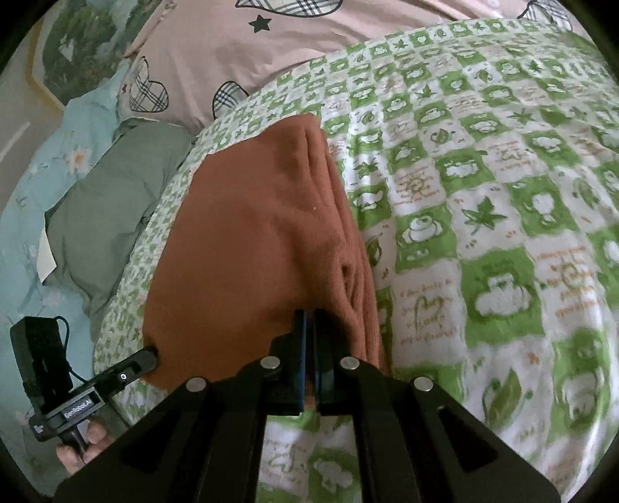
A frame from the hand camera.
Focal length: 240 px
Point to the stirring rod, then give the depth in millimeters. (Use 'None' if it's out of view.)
None

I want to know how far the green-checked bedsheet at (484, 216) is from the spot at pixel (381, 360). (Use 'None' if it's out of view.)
They're about 97mm apart.

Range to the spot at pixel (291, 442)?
I'd estimate 114mm.

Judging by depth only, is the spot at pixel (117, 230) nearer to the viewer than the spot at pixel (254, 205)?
No.

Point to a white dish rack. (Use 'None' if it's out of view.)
None

